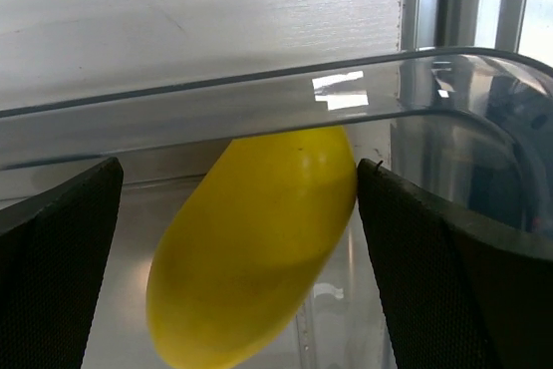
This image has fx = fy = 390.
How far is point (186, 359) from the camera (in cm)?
14.0
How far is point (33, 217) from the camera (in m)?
0.094
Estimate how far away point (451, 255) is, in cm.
8.5
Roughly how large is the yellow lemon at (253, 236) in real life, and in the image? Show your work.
Real size ≈ 10.3 cm
Edge pixels: (171, 365), (323, 127)
Size in the image = √((323 - 171)² + (365 - 127)²) = 282 px
